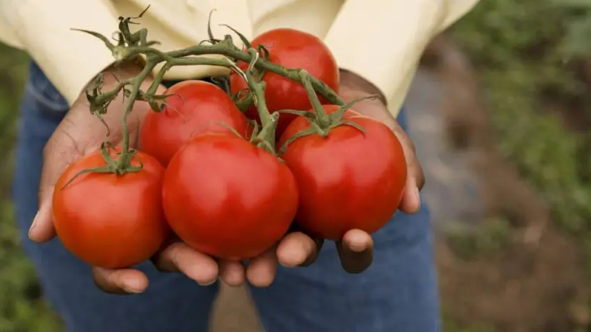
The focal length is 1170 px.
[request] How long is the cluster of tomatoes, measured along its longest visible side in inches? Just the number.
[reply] 7.7
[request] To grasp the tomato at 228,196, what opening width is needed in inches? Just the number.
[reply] 2.9
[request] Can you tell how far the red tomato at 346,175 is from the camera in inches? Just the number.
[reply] 25.7
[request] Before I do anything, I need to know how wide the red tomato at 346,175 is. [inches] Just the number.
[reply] 2.8
